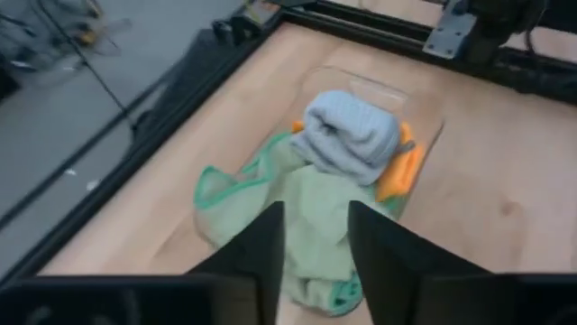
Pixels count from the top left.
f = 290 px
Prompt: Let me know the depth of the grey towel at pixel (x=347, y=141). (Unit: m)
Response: Somewhere near 0.290 m.

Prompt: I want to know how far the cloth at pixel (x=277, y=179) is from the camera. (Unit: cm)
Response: Somewhere near 29.6 cm.

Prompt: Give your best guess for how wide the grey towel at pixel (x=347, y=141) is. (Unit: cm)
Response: It's about 9.6 cm across.

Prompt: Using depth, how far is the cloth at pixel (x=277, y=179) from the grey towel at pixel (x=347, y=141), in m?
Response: 0.080 m or so.

